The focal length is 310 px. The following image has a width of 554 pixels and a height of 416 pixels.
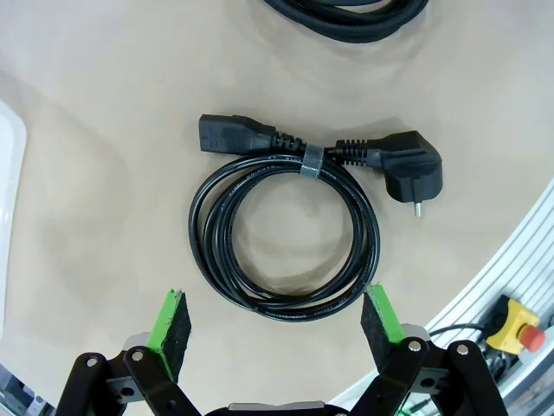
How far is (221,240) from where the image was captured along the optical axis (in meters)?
0.209

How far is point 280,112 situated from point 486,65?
0.156m

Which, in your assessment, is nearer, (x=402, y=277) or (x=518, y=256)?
(x=402, y=277)

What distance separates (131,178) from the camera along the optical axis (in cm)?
20.5

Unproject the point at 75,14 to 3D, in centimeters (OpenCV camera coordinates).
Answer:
(-14.7, -14.7, 16.3)

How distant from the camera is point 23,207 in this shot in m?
0.214

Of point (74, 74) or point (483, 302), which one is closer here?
point (74, 74)

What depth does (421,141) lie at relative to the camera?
0.167 metres

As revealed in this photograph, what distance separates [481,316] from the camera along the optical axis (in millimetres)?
425

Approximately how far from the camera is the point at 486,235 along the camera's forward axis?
8.49 inches

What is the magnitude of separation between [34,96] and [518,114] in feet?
1.246

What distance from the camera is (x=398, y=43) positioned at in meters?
0.172

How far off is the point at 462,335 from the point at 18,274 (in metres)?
0.625

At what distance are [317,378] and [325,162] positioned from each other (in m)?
0.203

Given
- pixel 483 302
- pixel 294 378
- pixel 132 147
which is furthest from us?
pixel 483 302

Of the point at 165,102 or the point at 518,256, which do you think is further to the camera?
the point at 518,256

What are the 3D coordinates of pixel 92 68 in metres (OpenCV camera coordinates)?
(-0.129, -0.103, 0.178)

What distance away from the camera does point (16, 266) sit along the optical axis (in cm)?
23.5

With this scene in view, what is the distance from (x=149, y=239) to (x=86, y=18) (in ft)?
0.571

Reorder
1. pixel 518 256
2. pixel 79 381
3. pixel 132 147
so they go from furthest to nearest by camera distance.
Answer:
1. pixel 518 256
2. pixel 132 147
3. pixel 79 381

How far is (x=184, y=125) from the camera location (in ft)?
0.633

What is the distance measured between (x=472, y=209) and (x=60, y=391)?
1.666ft

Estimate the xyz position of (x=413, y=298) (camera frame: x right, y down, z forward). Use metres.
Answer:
(0.113, 0.069, 0.235)
